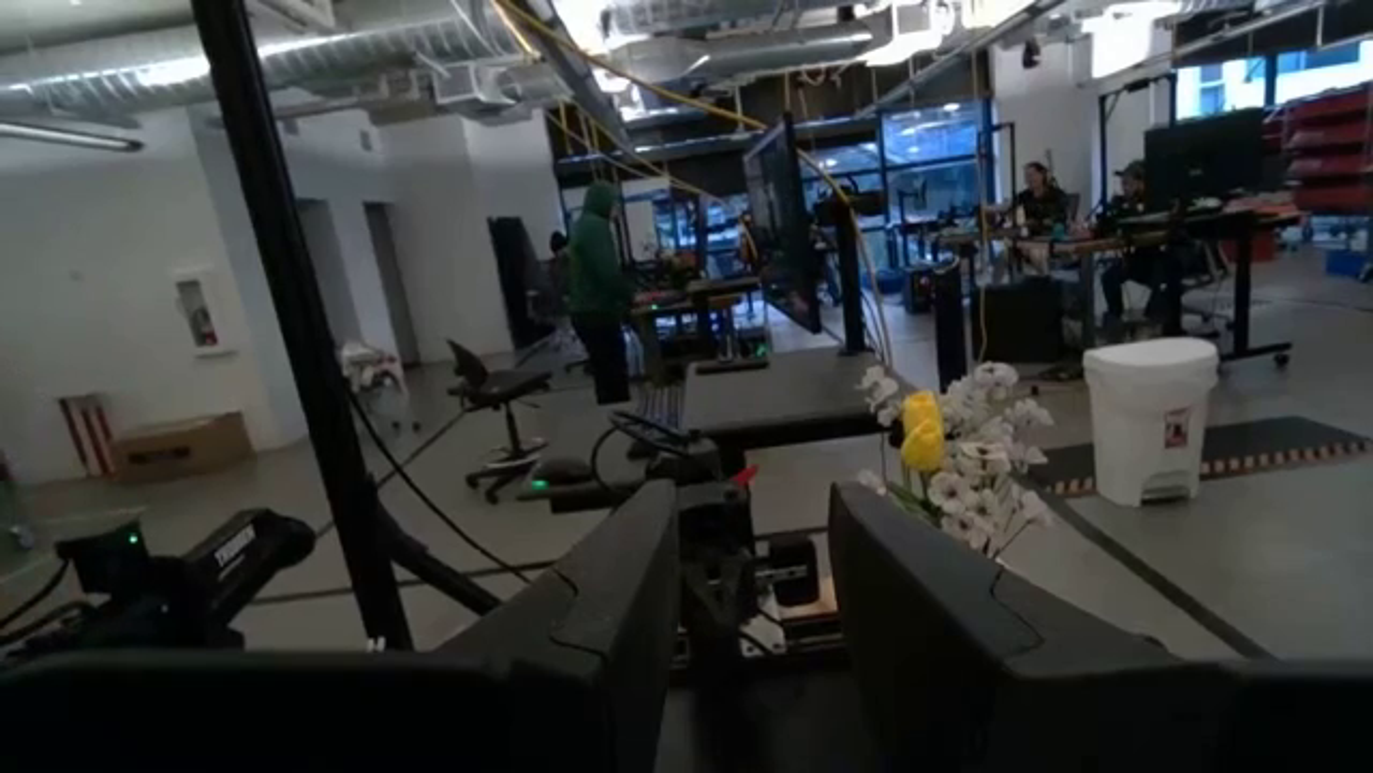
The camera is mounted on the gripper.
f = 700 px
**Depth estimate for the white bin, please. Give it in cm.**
About 258 cm.

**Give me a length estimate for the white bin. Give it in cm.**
62 cm end to end.

